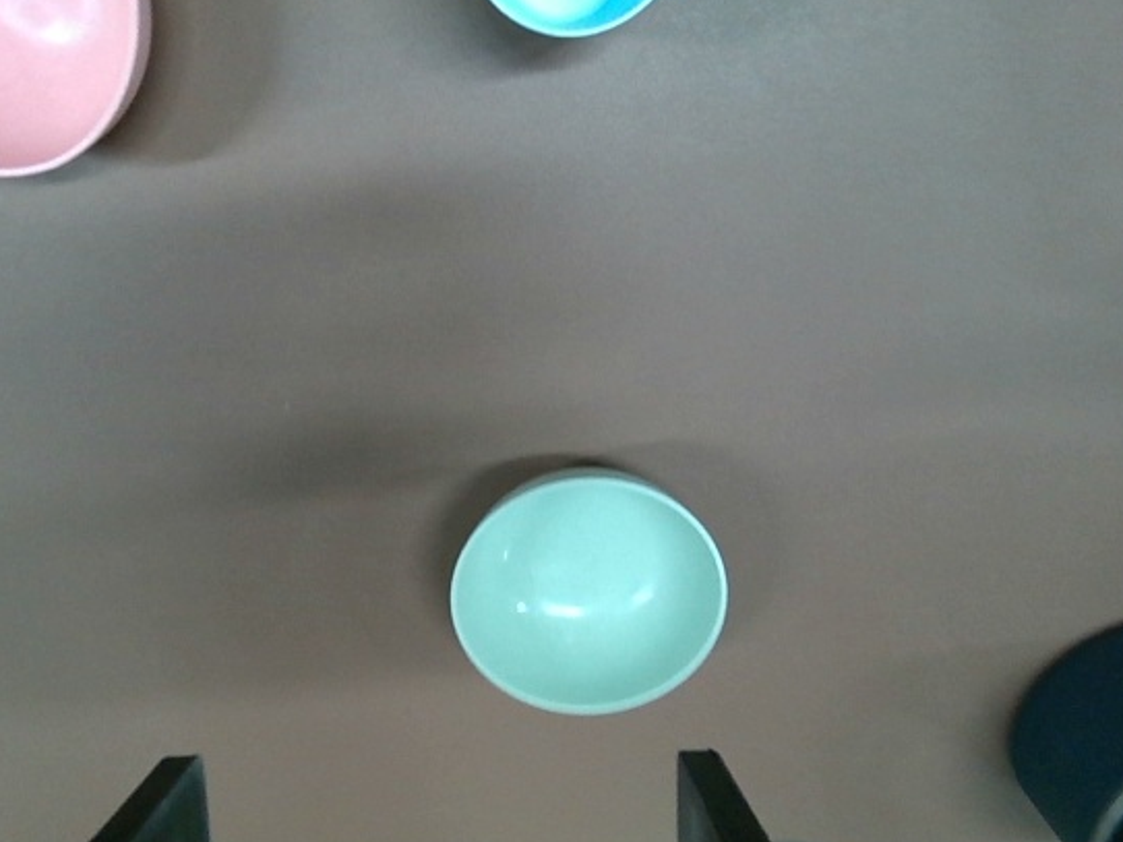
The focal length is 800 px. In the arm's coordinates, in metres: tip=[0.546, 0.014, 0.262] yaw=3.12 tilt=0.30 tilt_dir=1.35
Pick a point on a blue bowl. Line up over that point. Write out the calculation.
Blue bowl: at (559, 3)
Where the gripper would land: (500, 384)
Offset right in the picture ≈ 0.026 m
Offset up in the picture ≈ 0.165 m
Picture right, in the arm's axes = (cos(yaw), sin(yaw)) = (cos(3.12), sin(3.12)) = (-1.000, 0.022)
Picture up, in the arm's axes = (-sin(yaw), cos(yaw)) = (-0.022, -1.000)
Move = offset right × picture right + offset up × picture up = 0.026 × (-1.000, 0.022) + 0.165 × (-0.022, -1.000) = (-0.030, -0.164) m
Target = tip + move = (0.546, 0.014) + (-0.030, -0.164) = (0.516, -0.150) m
Distance to move = √((-0.030)² + (-0.164)²) = 0.167 m
Lined up to begin with (within 0.02 m)? 0.167 ≥ 0.02, so no
